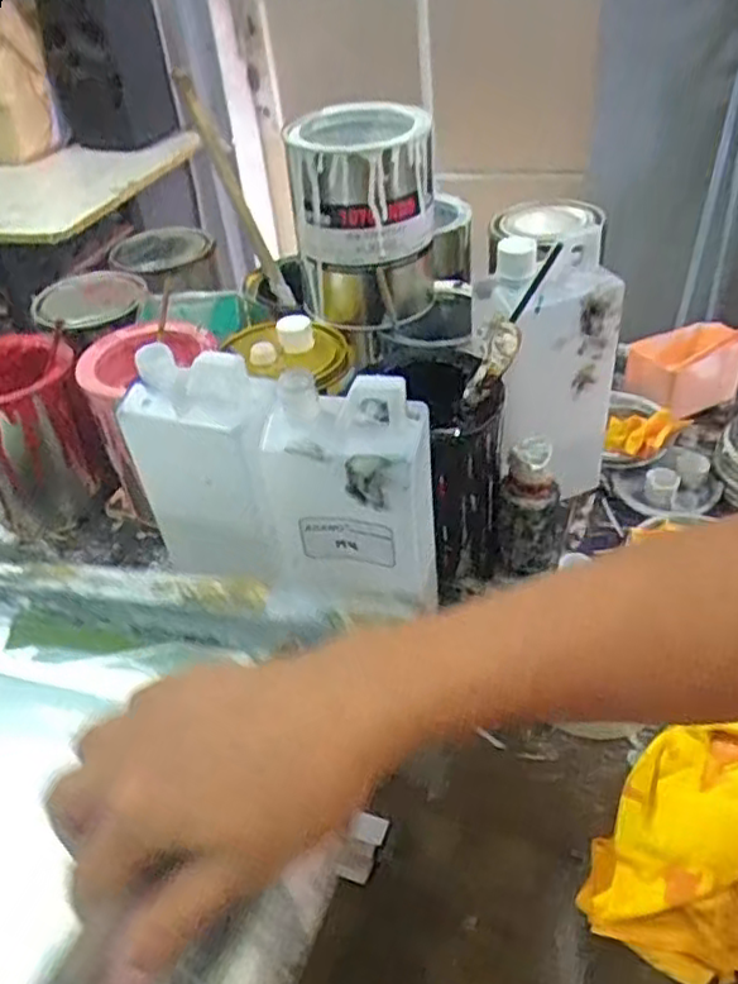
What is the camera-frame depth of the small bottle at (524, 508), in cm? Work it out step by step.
Opposite edges: (529, 439), (526, 577)
True span across the view: about 10.3 cm
Span in the image = sqrt((529 - 526)^2 + (577 - 439)^2) = 138 px
Focal length: about 790 px
Distance = focal length * true span / span in the image = 790 * 10.3 / 138 = 59.0 cm
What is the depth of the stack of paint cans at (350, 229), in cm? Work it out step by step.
Opposite edges: (356, 101), (360, 328)
True span across the view: about 17.5 cm
Span in the image = sqrt((360 - 356)^2 + (328 - 101)^2) = 227 px
Distance = focal length * true span / span in the image = 790 * 17.5 / 227 = 60.9 cm
